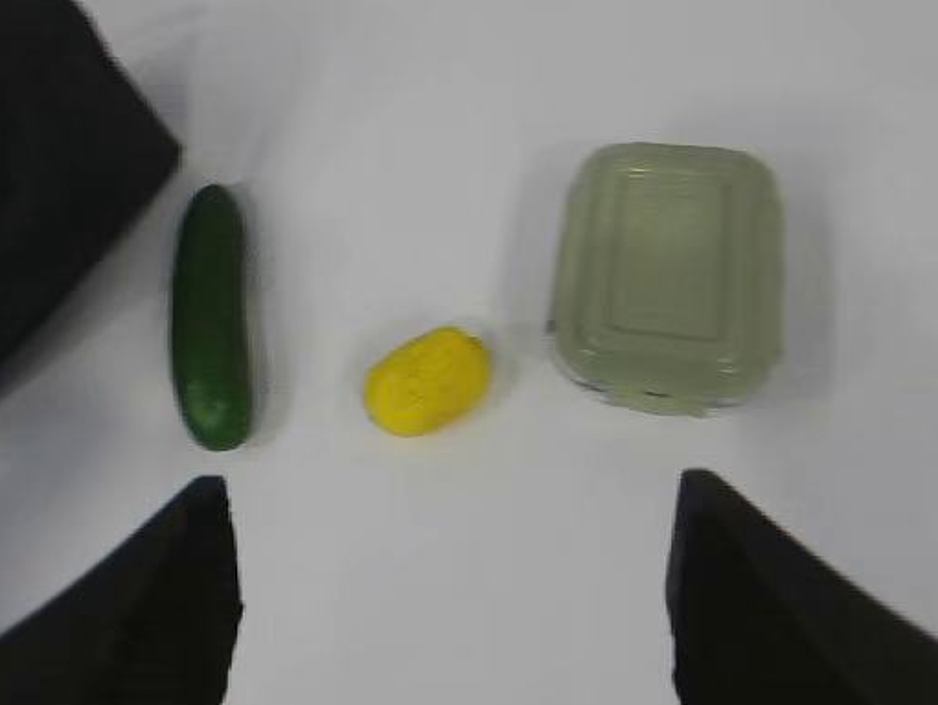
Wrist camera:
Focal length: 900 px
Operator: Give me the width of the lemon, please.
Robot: Approximately 47 millimetres.
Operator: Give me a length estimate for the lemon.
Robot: Approximately 72 millimetres.
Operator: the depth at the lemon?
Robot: Approximately 443 millimetres.
